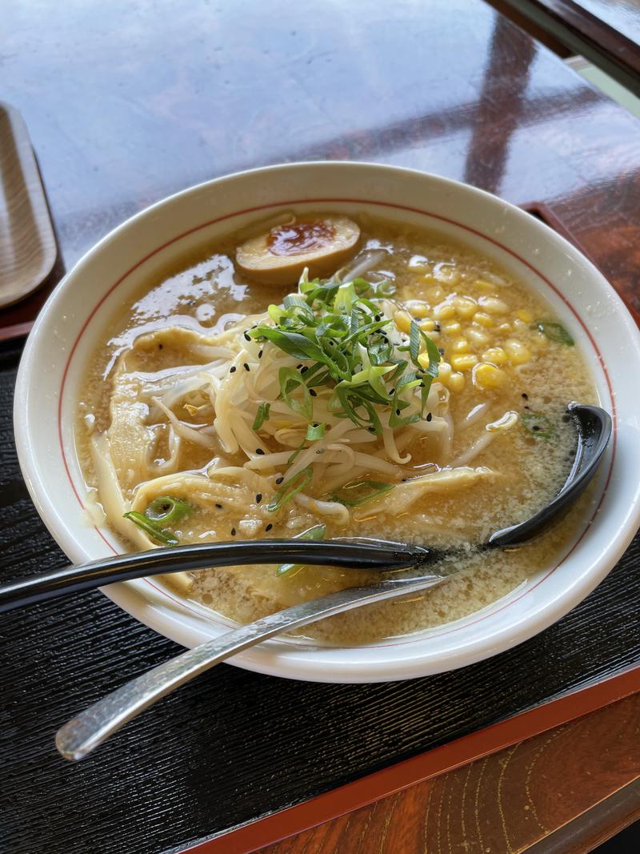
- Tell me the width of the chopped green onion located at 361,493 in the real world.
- Around 0.9 cm.
